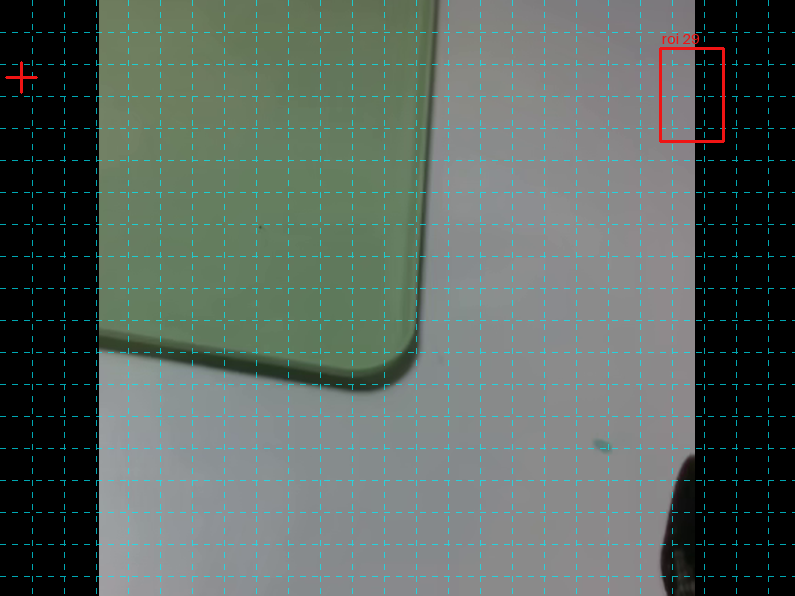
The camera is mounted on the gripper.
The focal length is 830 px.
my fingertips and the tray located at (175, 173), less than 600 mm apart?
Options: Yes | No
Yes

